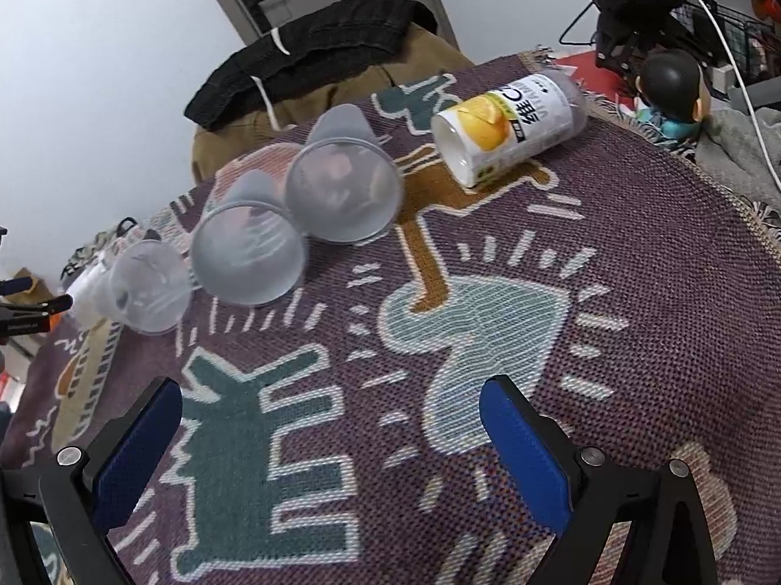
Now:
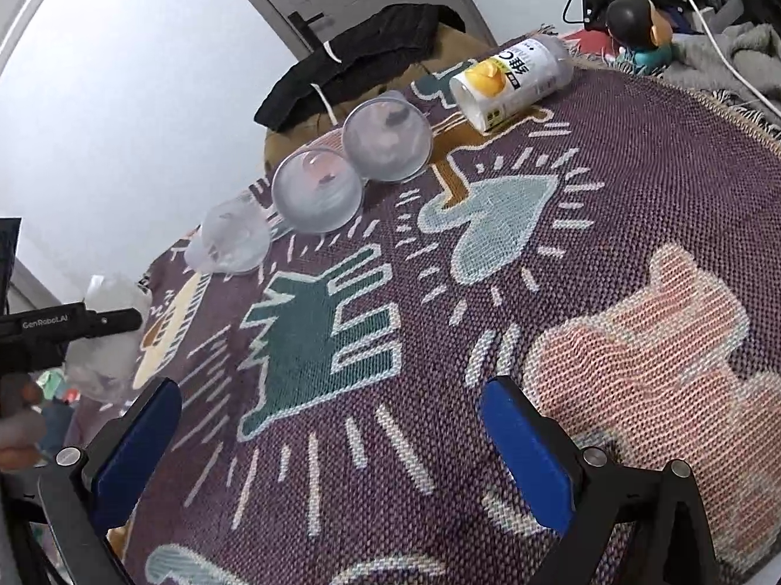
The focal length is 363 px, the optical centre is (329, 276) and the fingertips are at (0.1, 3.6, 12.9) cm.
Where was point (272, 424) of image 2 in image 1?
[209, 573]
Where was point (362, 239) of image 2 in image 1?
[304, 332]
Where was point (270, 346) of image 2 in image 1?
[195, 465]
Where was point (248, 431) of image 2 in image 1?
[184, 571]
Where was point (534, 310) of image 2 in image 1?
[525, 515]
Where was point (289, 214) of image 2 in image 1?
[211, 280]
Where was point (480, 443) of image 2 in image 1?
out of view
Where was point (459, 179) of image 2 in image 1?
[435, 264]
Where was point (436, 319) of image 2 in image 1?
[403, 496]
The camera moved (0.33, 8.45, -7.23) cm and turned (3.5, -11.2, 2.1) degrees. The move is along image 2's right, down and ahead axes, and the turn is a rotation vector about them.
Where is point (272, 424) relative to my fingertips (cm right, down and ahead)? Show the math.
In image 1: (209, 573)
Lens distortion: too large to triangulate
Estimated depth ≈ 21.6 cm
Right of the camera ≈ -3.7 cm
Down from the camera ≈ 9.5 cm
From the fingertips = (right, down, depth) - fingertips = (-3.7, 9.5, 21.6) - (0.1, 3.6, 12.9) = (-3.8, 5.9, 8.7) cm
Between the fingers? no
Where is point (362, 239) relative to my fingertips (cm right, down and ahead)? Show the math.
In image 1: (304, 332)
Lens distortion: small
Corrected for the turn = (304, 332) rotated by (-3.5, 11.2, -2.1) degrees = (378, 355)
Disparity in y = 355 - 239 = 116 px
Pixels from centre = 355 - 276 = 79 px
Depth = (focal length · move down - pixels from centre · move ahead) / disparity = (363 · 8.45 - 79 · (-7.23)) / 116 = (3067.35 - (-571.17)) / 116 = 3638.52 / 116 = 31.4 cm
Right of the camera = (x - centre x) · depth / focal length = (362 - 329) · 31.4 / 363 = 2.9 cm
Down from the camera = (y - centre y) · depth / focal length = (239 - 276) · 31.4 / 363 = -3.2 cm
From the fingertips = (right, down, depth) - fingertips = (2.9, -3.2, 31.4) - (0.1, 3.6, 12.9) = (2.8, -6.8, 18.5) cm
Between the fingers? no
